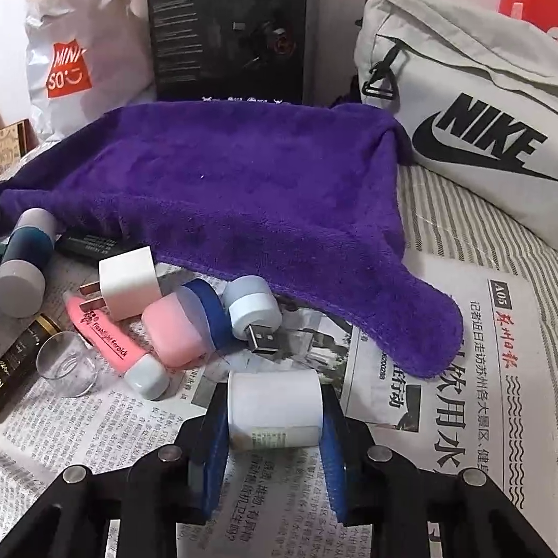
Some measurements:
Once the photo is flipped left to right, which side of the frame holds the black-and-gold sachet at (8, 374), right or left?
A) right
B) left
A
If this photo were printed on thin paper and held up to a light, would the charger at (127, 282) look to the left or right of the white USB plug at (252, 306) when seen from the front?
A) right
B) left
B
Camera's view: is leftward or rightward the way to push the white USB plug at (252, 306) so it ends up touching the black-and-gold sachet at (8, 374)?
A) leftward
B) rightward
A
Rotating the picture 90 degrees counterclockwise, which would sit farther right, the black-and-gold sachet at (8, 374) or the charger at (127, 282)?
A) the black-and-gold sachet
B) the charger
A
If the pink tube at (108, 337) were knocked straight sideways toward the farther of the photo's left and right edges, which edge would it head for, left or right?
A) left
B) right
B
